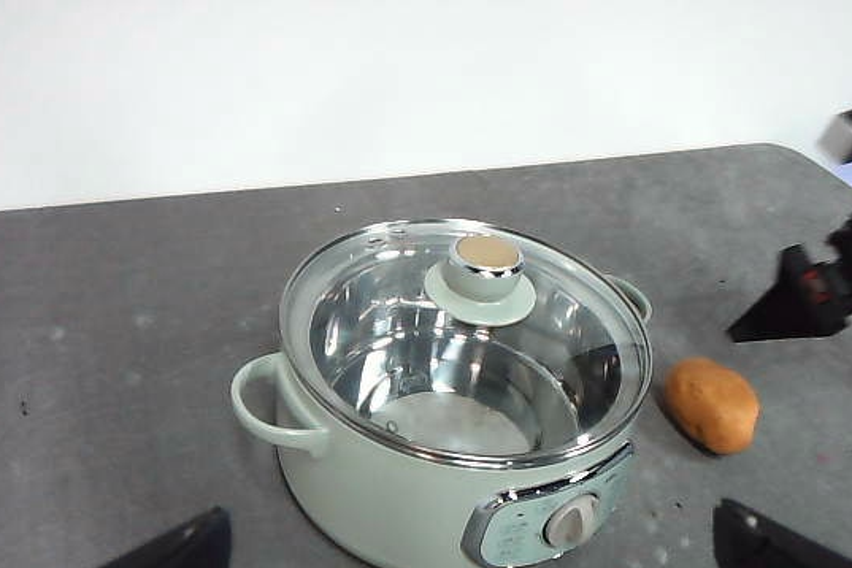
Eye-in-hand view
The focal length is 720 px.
1. Suppose the image is mirrored top-to-bottom; is the lid then positioned higher in it than the knob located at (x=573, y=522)?
no
2. If I tell the robot to shift its gripper leftward in the camera frame, will that help it reach the knob?
no
3. Should a centred tool travel towards or away from the right side of the frame to grab the knob?
towards
